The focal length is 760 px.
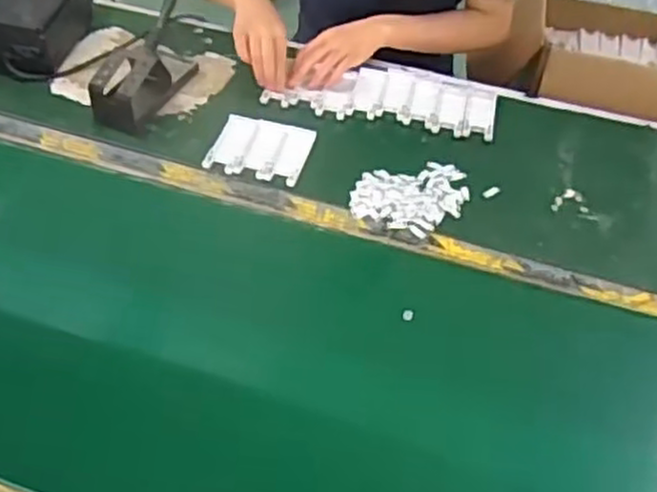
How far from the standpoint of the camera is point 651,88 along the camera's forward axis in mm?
1143

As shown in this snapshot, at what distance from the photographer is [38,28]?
97.7 cm

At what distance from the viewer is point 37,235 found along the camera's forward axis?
1319 mm

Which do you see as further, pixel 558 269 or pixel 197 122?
pixel 197 122

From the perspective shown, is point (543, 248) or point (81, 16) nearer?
point (543, 248)

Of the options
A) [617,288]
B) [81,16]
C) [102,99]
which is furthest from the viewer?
[81,16]

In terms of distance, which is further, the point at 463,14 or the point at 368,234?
the point at 463,14

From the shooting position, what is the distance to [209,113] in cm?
99.6

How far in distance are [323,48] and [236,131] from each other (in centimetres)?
18.2

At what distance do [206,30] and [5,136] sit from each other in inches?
13.89

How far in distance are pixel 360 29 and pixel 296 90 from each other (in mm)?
126

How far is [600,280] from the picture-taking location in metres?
0.86

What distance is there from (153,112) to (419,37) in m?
0.39

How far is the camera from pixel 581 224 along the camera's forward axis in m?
0.91

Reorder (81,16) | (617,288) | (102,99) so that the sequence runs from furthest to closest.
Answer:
(81,16), (102,99), (617,288)

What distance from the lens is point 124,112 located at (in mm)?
943

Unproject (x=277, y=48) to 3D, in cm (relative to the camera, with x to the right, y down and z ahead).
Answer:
(-6.7, -26.3, 100.0)

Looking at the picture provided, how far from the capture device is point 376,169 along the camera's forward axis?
0.94 m

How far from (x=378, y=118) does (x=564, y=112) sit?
257 mm

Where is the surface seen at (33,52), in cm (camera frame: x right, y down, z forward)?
(-39.9, -26.2, 99.8)

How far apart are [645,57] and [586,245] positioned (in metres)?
0.83

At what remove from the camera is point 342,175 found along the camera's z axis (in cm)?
93.5

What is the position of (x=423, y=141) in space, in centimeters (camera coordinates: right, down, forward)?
(12.2, -13.5, 99.2)
